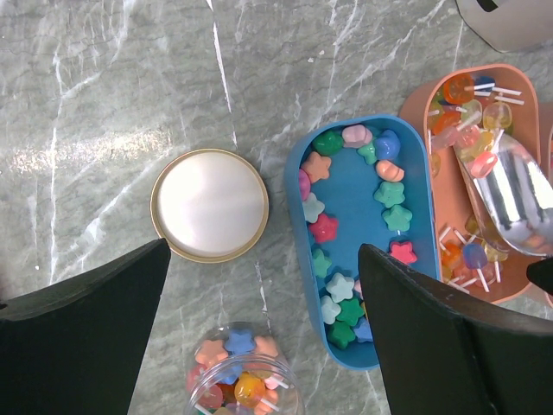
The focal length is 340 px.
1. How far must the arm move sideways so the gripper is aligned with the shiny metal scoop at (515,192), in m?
0.185 right
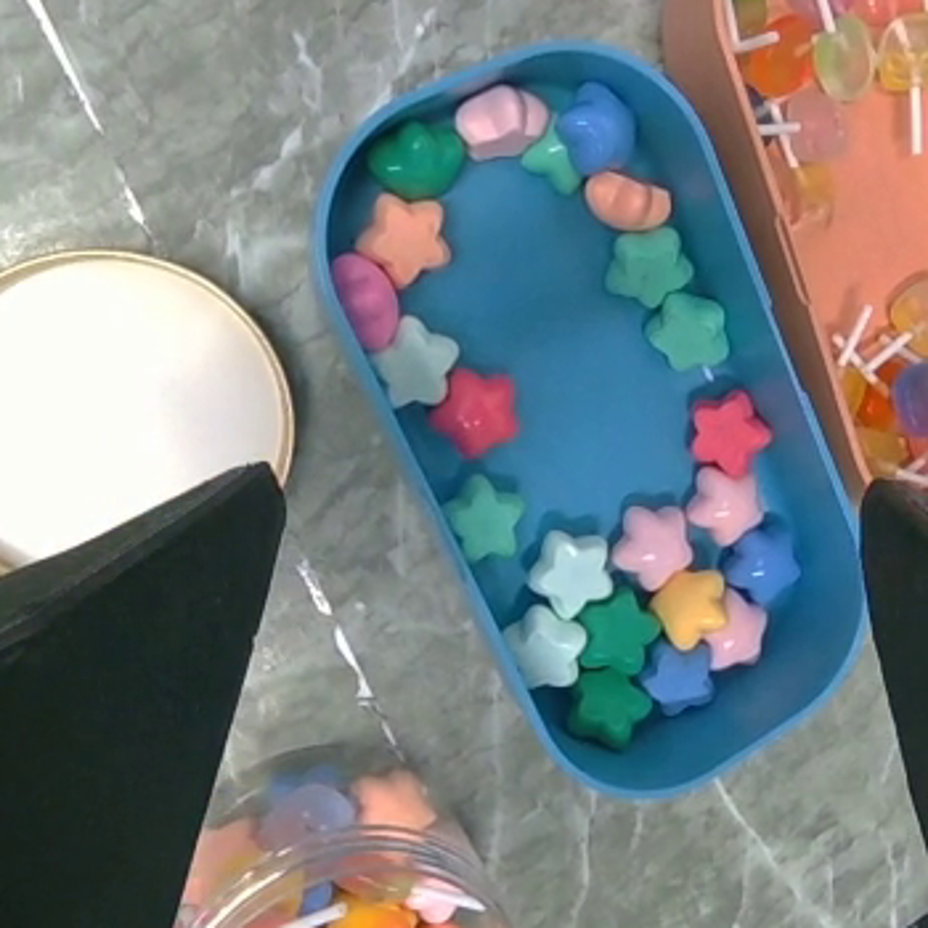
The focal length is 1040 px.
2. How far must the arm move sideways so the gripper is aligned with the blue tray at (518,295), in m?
0.020 left
